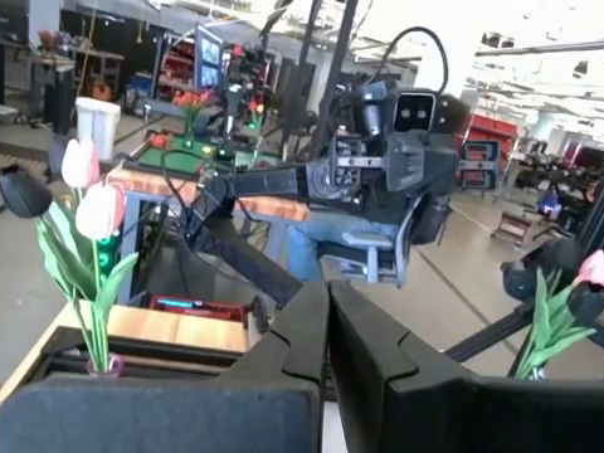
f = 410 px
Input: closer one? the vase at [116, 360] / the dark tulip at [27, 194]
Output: dark tulip
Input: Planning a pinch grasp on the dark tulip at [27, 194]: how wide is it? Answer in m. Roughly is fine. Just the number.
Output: 0.03
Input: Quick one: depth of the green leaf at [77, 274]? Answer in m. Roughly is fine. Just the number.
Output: 0.35
